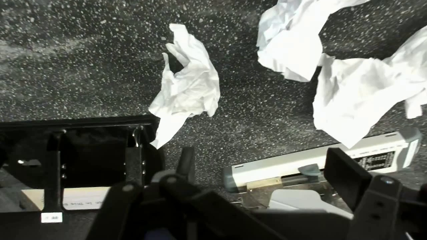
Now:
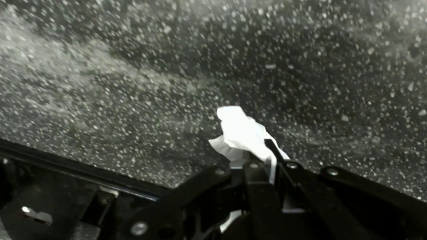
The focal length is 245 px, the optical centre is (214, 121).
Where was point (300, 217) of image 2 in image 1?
on the gripper
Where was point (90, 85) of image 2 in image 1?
[10, 69]
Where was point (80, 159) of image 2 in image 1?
[34, 118]
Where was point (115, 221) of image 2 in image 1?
[75, 148]
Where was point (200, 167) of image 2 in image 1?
[105, 97]
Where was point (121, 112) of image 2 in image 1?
[39, 80]
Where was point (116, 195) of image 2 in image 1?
[64, 131]
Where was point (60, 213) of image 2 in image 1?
[41, 156]
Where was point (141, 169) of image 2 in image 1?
[73, 111]
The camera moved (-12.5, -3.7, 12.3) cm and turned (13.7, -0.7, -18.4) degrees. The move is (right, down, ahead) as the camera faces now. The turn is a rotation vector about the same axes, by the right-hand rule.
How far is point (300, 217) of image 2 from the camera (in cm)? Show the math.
Match in image 1: it moves with the camera, so can't triangulate
Depth ≈ 9.3 cm
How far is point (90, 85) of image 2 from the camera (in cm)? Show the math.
Match in image 1: (10, 69)
Lens distortion: small
Without the rotation = (10, 69) rotated by (-13.7, 0.7, 18.4) degrees = (41, 70)
Parallax in x = 41 − 90 = -49 px
Pixels from centre = 41 − 214 = -173 px
Depth = (focal length × move right − pixels from centre × move ahead) / parallax = (245 × (-12.5) − (-173) × 12.3) / (-49) = (-3062.5 − (-2127.9)) / (-49) = -934.6 / (-49) = 19.1 cm
